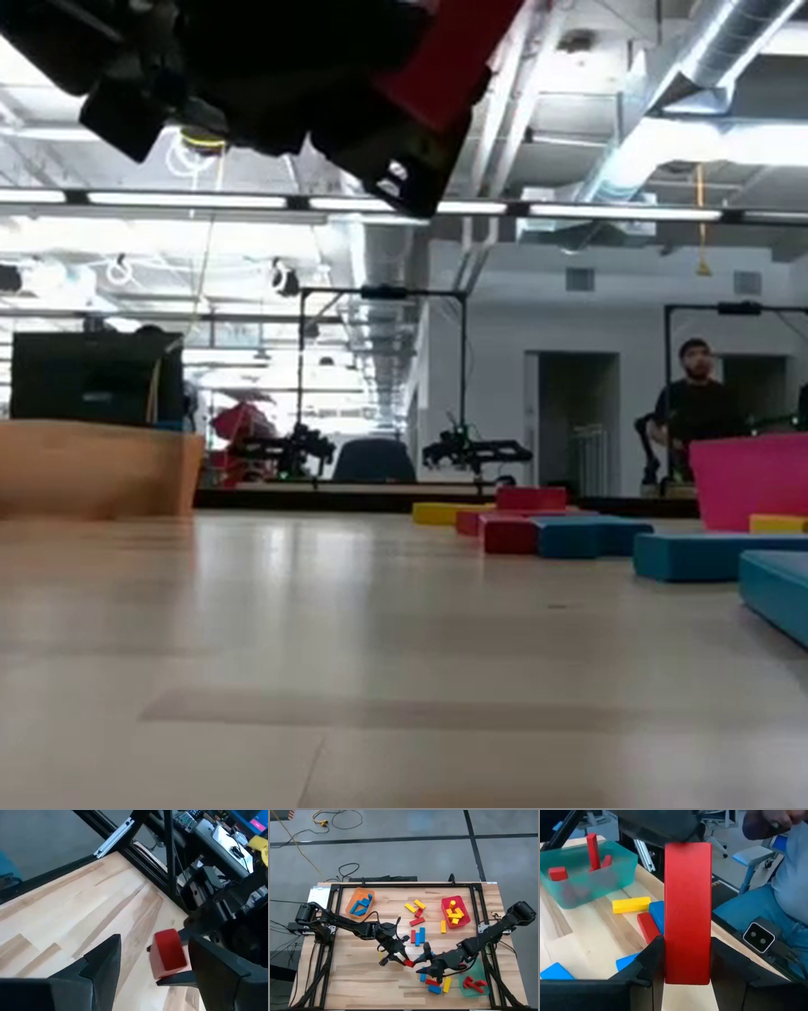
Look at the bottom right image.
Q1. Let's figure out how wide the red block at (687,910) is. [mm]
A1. About 24 millimetres

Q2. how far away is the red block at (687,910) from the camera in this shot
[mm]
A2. About 95 millimetres

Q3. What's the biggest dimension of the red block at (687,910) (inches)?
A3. About 2.9 inches

